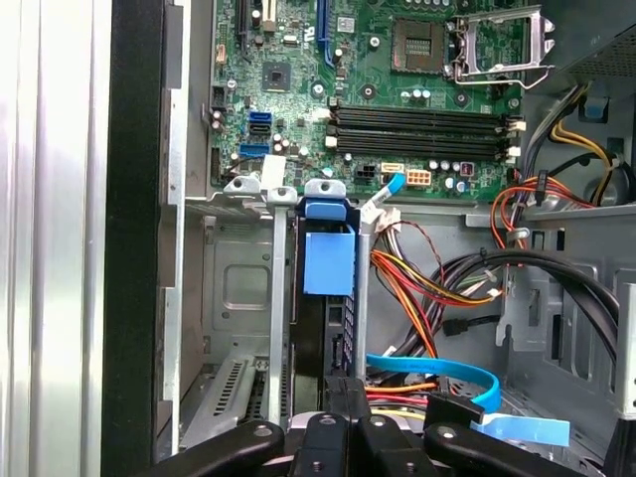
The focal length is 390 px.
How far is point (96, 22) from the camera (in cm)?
30.7
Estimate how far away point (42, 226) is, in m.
0.307
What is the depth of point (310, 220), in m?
0.166
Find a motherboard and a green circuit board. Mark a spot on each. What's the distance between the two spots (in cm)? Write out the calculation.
Motherboard: at (339, 86), depth ≈ 30.3 cm
Green circuit board: at (363, 27), depth ≈ 30.3 cm
Offset across the image ≈ 5.1 cm
Depth offset = 30.3 - 30.3 = 0.0 cm
Distance = √(offset across the image² + depth offset²) = √(5.1² + 0.0²) = 5.1 cm
